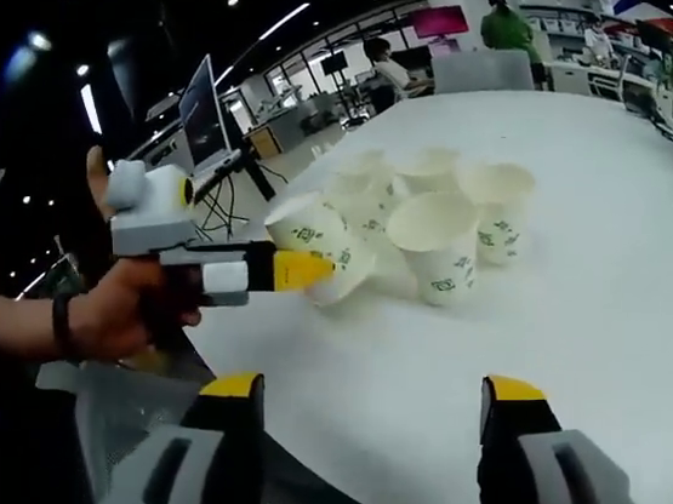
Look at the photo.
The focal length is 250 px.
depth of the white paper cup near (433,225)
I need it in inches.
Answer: Around 7.8 in.
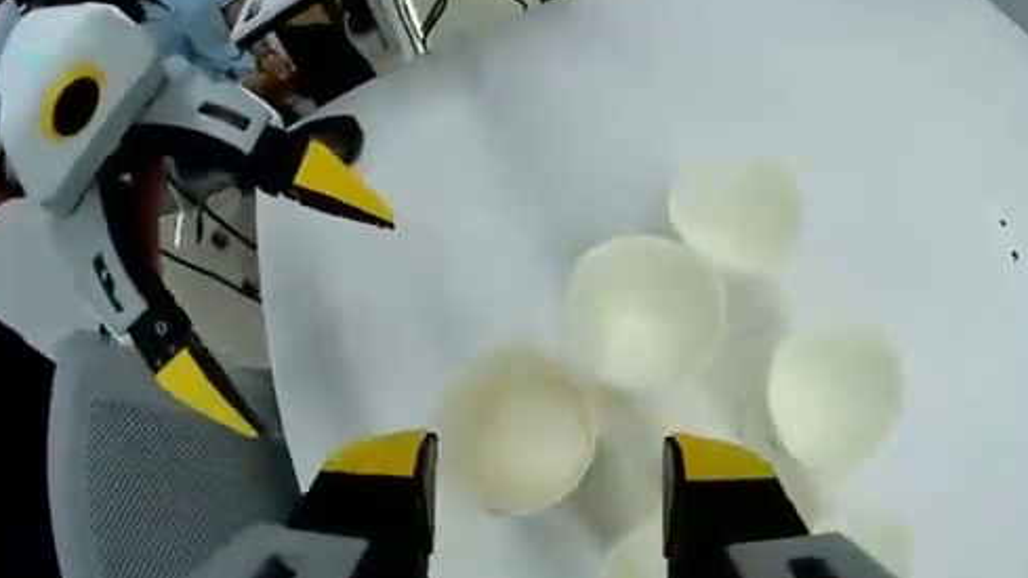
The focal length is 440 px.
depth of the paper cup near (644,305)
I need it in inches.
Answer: Around 7.8 in.
